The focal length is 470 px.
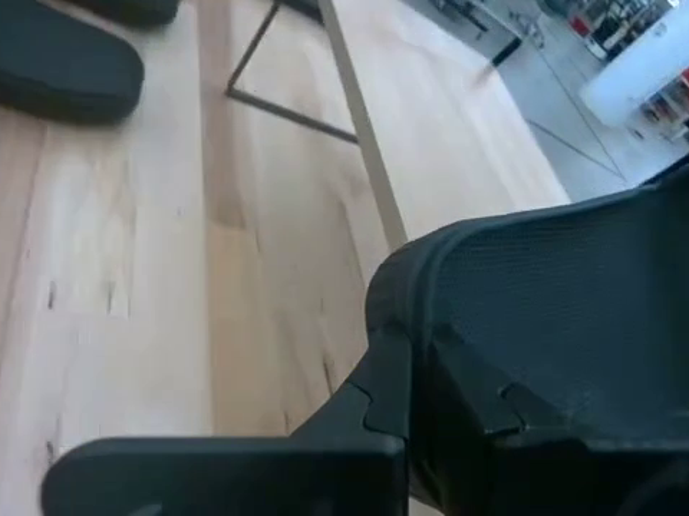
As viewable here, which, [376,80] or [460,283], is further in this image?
[376,80]

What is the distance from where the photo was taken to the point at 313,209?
1.328ft

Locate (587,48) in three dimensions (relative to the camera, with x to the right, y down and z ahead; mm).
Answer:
(2675, -2312, 4960)

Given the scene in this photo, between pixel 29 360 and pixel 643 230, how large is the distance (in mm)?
282

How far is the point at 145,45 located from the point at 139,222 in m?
0.19

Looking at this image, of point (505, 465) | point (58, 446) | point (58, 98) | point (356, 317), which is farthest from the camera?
point (356, 317)

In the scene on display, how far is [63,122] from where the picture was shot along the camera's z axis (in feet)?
1.02

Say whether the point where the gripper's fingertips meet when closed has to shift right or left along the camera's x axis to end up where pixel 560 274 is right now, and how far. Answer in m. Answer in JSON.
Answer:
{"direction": "right", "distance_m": 0.061}

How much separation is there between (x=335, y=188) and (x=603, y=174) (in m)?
4.26

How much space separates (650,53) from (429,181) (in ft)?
17.86

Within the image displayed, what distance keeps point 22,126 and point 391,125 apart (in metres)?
0.23

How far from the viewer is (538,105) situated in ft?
13.23

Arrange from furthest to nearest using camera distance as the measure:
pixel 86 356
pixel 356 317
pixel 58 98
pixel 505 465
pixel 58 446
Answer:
pixel 356 317
pixel 58 98
pixel 86 356
pixel 58 446
pixel 505 465

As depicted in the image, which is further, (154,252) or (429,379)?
(154,252)

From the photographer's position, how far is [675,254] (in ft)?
0.64

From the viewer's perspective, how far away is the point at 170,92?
0.38 m

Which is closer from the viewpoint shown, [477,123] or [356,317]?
[477,123]

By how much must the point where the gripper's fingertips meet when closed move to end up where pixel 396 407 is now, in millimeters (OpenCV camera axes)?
(-9, 2, -42)

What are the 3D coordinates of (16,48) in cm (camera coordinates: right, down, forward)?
(-19.5, -12.5, 28.6)

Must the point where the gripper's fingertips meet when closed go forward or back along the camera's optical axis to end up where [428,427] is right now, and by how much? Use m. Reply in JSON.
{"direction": "back", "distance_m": 0.022}

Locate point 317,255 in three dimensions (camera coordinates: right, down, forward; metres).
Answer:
(-0.021, -0.002, 0.376)

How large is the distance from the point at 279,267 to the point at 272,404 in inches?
4.08

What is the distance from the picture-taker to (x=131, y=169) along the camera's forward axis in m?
0.32

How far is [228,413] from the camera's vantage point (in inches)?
10.40

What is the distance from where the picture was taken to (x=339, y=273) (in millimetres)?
379

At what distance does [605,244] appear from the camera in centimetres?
17.4

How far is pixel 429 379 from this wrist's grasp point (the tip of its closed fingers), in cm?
2.4
